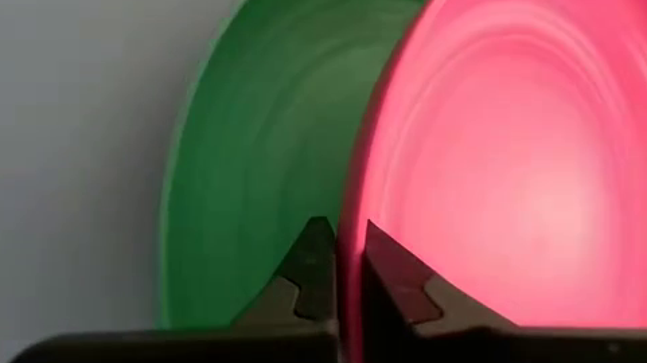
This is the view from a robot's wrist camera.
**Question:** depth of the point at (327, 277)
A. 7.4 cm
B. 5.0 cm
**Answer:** A

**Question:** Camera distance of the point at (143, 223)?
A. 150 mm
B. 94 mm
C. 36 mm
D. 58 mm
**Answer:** A

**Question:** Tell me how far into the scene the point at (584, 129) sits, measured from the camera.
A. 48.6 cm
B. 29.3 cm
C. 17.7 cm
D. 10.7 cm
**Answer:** C

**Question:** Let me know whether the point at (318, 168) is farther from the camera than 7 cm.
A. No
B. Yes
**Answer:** B

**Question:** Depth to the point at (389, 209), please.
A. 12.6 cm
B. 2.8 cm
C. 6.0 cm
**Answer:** A

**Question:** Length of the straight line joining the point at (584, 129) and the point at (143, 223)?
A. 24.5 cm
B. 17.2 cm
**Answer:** B

